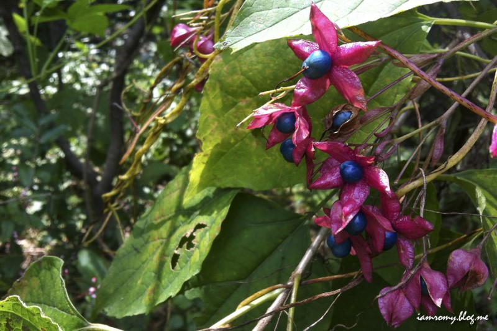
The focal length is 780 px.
What size is the berry cluster at [359, 180] along its longest edge? Use a full sentence.
At its longest, the berry cluster at [359, 180] measures roughly 77 millimeters.
The cluster of blue berries at [360, 217]: how wide? Use a full sentence.
The physical width of the cluster of blue berries at [360, 217] comes out to 22 millimeters.
Wider than 40 millimeters? I mean the pink star-shaped calyx at [338, 63].
no
How much jaw opening does the dried seed pod at [341, 122] require? Use a full sentence.
The span of the dried seed pod at [341, 122] from edge to edge is 11 millimeters.
Please determine how far apart the berry cluster at [359, 180] and the large green leaf at [243, 97] are. Use a full sentence.
The straight-line distance between the berry cluster at [359, 180] and the large green leaf at [243, 97] is 63 millimeters.
